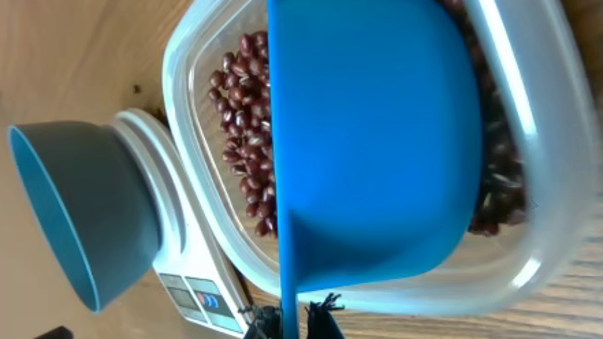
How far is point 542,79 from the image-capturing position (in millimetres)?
82

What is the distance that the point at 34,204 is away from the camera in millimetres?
427

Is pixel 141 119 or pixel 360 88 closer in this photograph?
pixel 360 88

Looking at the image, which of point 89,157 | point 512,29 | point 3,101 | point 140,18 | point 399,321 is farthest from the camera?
point 3,101

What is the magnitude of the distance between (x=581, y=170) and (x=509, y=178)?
31mm

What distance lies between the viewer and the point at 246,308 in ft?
1.217

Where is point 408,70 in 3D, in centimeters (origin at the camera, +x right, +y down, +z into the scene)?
(2.4, -2.3, 10.1)

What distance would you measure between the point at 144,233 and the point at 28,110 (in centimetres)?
62.6

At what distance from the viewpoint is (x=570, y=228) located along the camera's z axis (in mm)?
88

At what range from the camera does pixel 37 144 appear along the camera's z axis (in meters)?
0.311

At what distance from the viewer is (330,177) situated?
0.095 metres

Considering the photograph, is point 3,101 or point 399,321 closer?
point 399,321

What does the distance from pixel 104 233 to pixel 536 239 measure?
0.963ft

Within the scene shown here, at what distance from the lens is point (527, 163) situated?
87 mm

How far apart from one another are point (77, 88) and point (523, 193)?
1.818 ft

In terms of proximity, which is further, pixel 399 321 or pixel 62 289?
pixel 62 289

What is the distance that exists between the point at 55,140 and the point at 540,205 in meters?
0.327

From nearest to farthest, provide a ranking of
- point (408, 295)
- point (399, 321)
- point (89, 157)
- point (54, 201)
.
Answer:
1. point (408, 295)
2. point (399, 321)
3. point (89, 157)
4. point (54, 201)

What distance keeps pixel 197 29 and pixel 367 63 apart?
0.088 m

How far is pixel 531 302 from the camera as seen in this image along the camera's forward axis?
17.9 centimetres

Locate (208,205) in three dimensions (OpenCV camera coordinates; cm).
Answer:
(-4.2, 1.6, 20.1)

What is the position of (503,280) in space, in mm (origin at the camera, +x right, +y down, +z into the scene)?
(47, 26, 102)

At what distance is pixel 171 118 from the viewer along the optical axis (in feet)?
0.650
